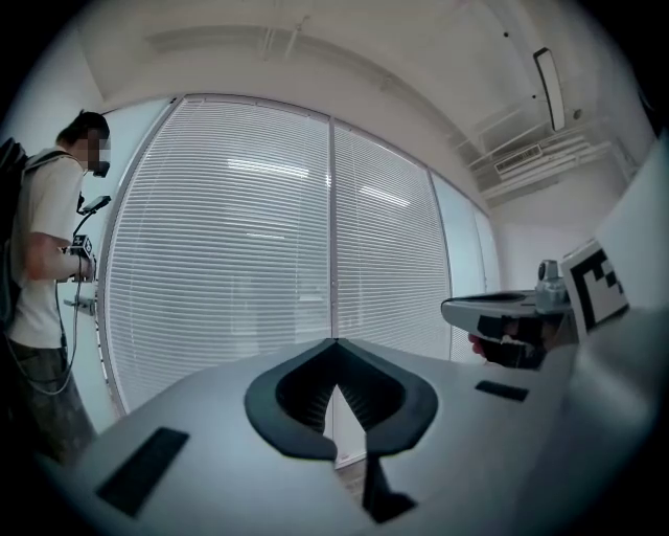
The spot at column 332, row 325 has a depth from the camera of 0.664 m.
